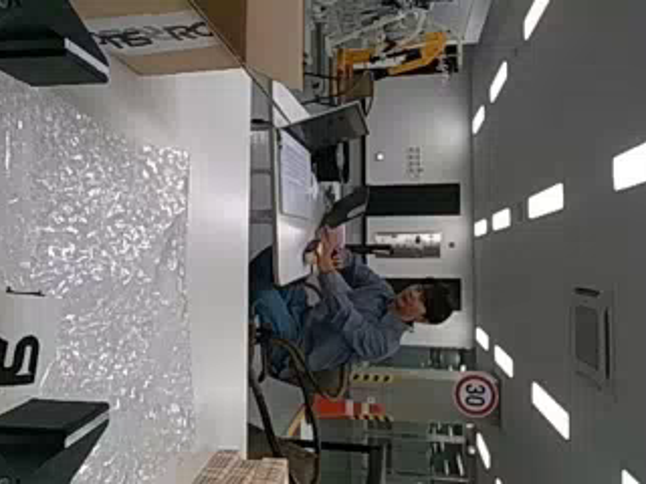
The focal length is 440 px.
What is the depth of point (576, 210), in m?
4.301
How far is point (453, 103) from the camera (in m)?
9.856
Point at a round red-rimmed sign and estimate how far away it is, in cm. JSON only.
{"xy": [475, 392], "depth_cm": 459.4}
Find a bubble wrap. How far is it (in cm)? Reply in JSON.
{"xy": [71, 210], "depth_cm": 25.4}
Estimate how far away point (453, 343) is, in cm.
1021.7
